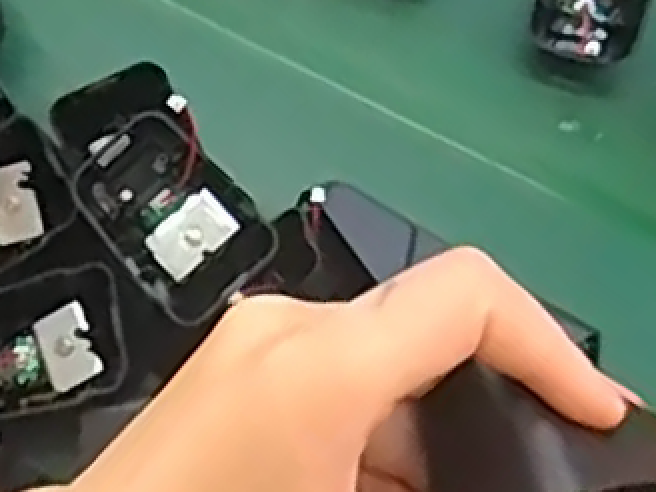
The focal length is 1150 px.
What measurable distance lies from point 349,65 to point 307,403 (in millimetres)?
250

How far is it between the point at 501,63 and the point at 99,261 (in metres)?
0.183

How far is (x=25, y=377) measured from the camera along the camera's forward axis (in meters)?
0.398

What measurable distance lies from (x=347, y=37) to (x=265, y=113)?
0.159 ft

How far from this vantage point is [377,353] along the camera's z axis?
22.5 cm

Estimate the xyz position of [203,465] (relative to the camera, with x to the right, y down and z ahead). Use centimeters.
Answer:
(-2.5, 4.3, 23.0)

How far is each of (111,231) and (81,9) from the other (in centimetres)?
10.3

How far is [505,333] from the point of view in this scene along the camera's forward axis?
0.234 m

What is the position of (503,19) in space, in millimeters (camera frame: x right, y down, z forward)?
(71, -92, 468)

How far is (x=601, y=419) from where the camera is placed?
0.246 metres

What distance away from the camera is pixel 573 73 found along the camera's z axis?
45.7cm

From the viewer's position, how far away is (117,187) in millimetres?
395

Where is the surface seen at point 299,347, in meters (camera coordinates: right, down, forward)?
(-0.006, 0.020, 0.228)

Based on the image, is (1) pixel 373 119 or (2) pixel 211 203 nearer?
(2) pixel 211 203

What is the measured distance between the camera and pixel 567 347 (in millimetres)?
239

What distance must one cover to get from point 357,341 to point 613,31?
25.8 centimetres

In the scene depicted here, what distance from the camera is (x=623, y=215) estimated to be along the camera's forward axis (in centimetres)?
43.5

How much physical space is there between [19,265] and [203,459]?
186 mm

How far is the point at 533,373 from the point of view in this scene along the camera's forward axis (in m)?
0.240

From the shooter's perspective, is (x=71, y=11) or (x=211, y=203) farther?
(x=71, y=11)
